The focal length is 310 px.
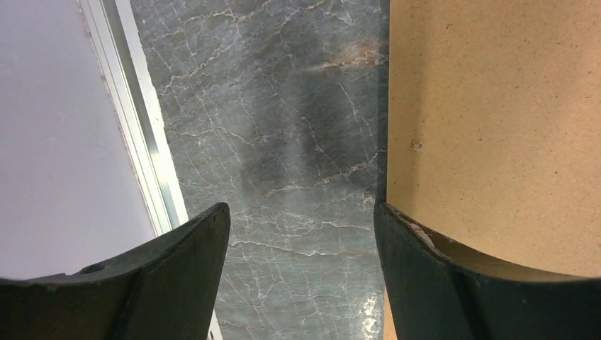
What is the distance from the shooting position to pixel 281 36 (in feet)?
0.424

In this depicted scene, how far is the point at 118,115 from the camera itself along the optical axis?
0.232 metres

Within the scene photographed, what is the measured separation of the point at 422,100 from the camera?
0.124 m

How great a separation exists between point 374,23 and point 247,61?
0.057 meters

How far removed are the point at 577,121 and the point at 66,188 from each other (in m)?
0.277

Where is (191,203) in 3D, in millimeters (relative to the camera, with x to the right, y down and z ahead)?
(-69, 20, 185)

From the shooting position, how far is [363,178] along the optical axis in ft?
0.481

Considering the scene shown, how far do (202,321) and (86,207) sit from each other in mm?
167

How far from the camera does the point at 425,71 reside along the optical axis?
0.390 feet

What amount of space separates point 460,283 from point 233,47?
0.125 m

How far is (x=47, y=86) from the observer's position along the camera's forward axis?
7.42 inches

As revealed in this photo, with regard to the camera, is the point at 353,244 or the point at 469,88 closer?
the point at 469,88

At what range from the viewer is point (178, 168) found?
176 millimetres

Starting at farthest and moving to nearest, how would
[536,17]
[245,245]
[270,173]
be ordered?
[245,245] > [270,173] > [536,17]

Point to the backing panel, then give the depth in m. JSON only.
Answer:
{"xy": [496, 127], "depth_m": 0.119}

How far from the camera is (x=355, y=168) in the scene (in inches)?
5.74

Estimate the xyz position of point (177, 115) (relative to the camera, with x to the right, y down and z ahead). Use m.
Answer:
(-0.067, -0.029, 0.161)

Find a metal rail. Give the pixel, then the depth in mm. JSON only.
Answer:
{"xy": [135, 142], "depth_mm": 230}

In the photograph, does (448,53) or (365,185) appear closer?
(448,53)
